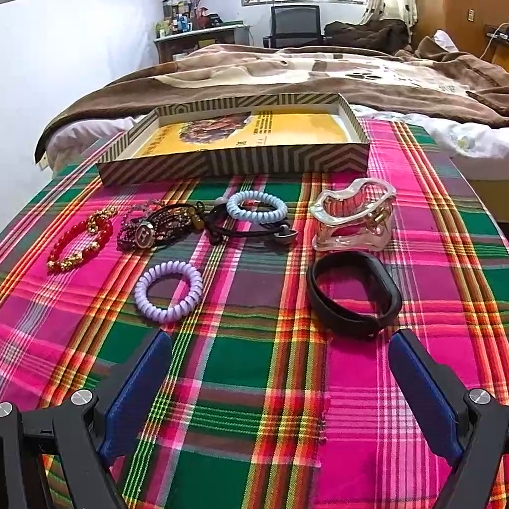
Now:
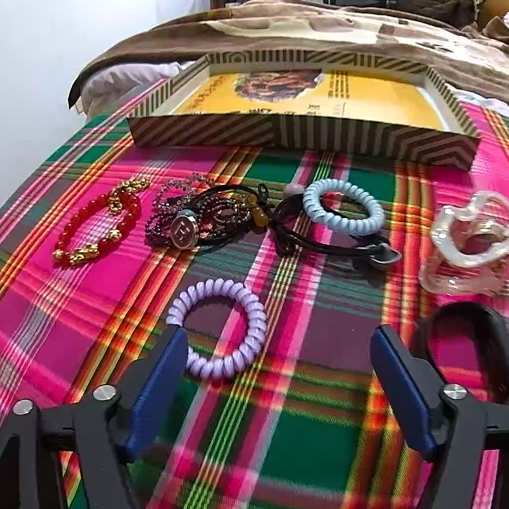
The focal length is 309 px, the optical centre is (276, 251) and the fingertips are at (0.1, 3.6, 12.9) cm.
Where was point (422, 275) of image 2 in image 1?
[315, 243]
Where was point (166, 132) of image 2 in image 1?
[127, 173]
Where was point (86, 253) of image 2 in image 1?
[74, 260]
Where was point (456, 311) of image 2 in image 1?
[342, 262]
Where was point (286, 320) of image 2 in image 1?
[217, 282]
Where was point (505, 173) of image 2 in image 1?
[401, 167]
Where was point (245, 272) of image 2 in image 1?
[188, 257]
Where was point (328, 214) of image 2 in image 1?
[242, 211]
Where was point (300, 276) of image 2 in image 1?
[227, 255]
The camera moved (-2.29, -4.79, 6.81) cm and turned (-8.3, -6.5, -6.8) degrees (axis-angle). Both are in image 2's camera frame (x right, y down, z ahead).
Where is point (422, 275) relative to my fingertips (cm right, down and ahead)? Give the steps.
Same point in image 1: (315, 243)
Lens distortion: significant, but it mostly cancels in the depth
With the camera's turn undone = (315, 243) rotated by (8.3, 6.5, 6.8) degrees = (355, 204)
Parallax in y = 204 - 275 = -71 px
Pixels from centre = 204 - 251 = -47 px
Depth = (focal length * move down - pixels from centre * move ahead) / parallax = (309 * (-4.79) - (-47) * 6.81) / (-71) = (-1480.11 - (-320.07)) / (-71) = -1160.04 / (-71) = 16.3 cm
Right of the camera: about 8.4 cm
Down from the camera: about 1.4 cm
Offset = (right, down, depth) - fingertips = (8.4, 1.4, 16.3) - (0.1, 3.6, 12.9) = (8.3, -2.2, 3.4) cm
If I closed now, would that point be between the fingertips? no
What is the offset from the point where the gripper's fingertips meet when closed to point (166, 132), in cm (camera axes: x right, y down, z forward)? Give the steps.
Same point in image 1: (127, 173)
Lens distortion: too large to triangulate
Depth by eye: about 25.7 cm
Right of the camera: about -10.2 cm
Down from the camera: about -11.0 cm
Offset = (right, down, depth) - fingertips = (-10.2, -11.0, 25.7) - (0.1, 3.6, 12.9) = (-10.3, -14.6, 12.8) cm
If I closed now, would that point be between the fingertips? no
